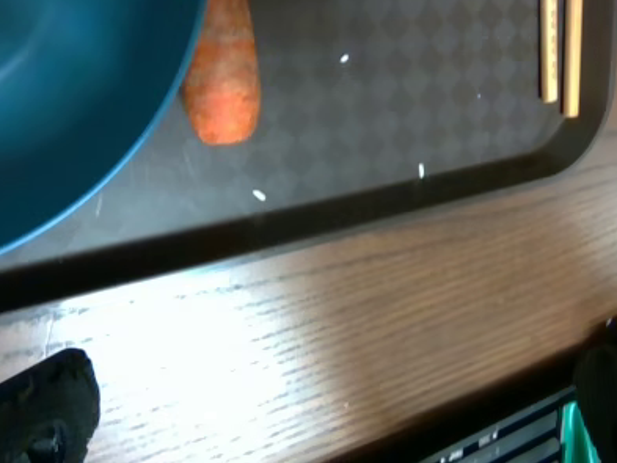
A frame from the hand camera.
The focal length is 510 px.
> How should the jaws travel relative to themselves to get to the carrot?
I'd say 3.7cm left, 3.2cm up and 10.5cm forward.
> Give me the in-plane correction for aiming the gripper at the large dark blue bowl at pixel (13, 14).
I'd say 10.6cm left and 5.2cm up.
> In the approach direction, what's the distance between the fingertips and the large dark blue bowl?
Close to 10.7cm.
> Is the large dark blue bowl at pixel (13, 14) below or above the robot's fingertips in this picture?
The large dark blue bowl at pixel (13, 14) appears above the robot's fingertips in the picture.
